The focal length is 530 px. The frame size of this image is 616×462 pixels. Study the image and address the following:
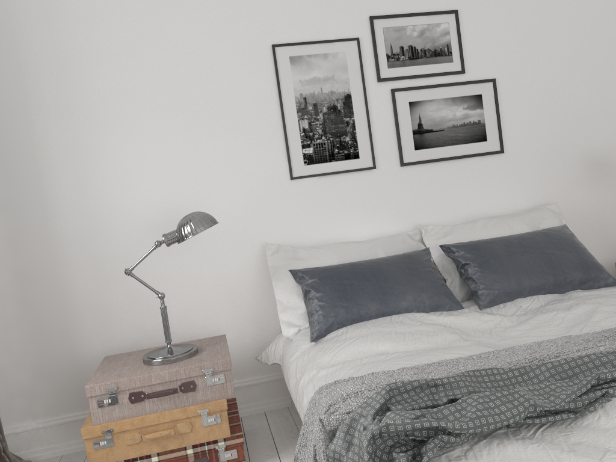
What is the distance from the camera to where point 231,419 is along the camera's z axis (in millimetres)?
2703

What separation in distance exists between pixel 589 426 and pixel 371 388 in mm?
655

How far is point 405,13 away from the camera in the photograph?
3346 millimetres

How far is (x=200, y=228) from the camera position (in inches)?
100

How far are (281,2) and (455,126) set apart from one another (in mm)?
1329

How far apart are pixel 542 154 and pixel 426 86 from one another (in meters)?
0.93

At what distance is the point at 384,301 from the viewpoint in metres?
2.67

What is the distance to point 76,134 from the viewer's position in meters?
2.99

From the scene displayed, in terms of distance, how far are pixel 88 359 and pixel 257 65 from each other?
197 cm

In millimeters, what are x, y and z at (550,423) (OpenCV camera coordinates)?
(700, 557, 1542)

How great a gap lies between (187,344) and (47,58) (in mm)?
1755

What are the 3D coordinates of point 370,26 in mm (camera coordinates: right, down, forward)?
(388, -1265, 3295)

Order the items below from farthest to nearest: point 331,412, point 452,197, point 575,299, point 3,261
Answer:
point 452,197
point 3,261
point 575,299
point 331,412

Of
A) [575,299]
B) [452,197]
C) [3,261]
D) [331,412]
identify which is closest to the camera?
[331,412]

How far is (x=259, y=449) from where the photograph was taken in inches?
108

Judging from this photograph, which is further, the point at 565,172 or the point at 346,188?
the point at 565,172

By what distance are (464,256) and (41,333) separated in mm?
2400

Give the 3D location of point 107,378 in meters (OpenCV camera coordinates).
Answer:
(-0.92, 0.67, 2.43)

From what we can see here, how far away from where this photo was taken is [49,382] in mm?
3002

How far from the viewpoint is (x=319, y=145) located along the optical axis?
326cm

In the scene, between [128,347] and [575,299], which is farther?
[128,347]

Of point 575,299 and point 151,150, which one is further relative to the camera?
point 151,150

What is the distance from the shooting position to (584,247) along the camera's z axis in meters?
3.00
